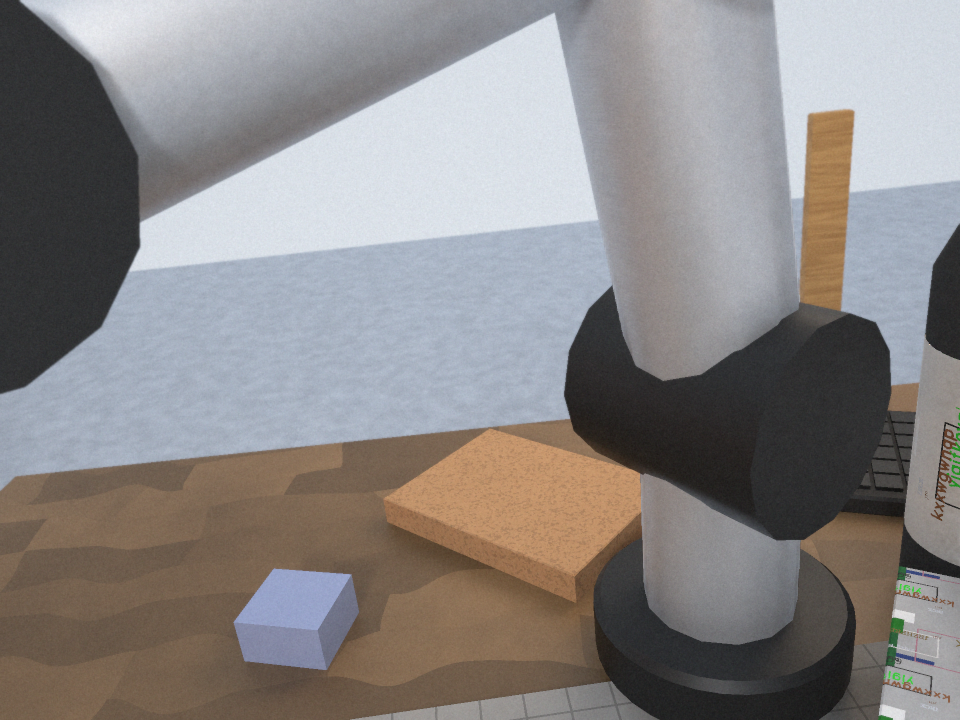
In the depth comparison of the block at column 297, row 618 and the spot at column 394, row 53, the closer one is the spot at column 394, row 53.
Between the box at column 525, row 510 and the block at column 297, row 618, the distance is 6.4 inches.
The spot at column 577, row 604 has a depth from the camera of 18.5 inches.
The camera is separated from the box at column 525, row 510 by 20.8 inches.
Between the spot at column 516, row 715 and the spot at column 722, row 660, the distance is 4.1 inches.
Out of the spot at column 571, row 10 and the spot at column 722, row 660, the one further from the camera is the spot at column 722, row 660.
